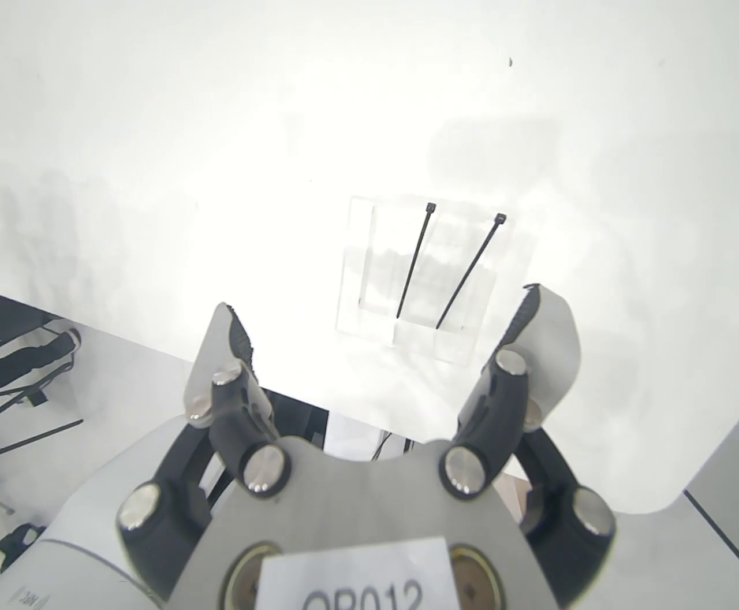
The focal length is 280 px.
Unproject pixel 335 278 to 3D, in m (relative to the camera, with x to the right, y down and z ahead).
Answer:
(-0.032, -0.010, 0.218)

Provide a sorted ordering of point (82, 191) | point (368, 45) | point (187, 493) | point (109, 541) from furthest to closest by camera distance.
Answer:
point (109, 541), point (82, 191), point (368, 45), point (187, 493)

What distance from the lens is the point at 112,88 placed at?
224 mm

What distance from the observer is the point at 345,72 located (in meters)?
0.173

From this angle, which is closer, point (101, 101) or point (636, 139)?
point (636, 139)

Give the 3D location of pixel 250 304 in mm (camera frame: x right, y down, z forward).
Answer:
(-119, 14, 250)

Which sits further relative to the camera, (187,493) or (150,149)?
(150,149)

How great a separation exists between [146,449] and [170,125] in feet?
1.579

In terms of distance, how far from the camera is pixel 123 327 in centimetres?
31.2

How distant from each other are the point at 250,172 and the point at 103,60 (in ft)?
0.546

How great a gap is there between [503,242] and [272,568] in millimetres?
187

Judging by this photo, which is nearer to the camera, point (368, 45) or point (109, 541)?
point (368, 45)

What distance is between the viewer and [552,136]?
0.503 feet

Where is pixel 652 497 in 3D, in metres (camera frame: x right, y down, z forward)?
(0.212, 0.160, 0.198)

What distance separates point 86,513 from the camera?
1.063ft

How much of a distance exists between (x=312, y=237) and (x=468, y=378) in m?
0.170

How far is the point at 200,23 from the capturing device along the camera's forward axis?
188 mm

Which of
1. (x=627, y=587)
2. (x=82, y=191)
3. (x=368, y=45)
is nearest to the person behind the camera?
(x=368, y=45)

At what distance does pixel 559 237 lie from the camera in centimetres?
16.7

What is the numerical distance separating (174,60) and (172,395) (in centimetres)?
183.6

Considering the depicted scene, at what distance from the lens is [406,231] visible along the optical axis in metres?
0.192

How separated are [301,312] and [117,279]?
237mm

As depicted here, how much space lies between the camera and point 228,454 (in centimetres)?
6.2
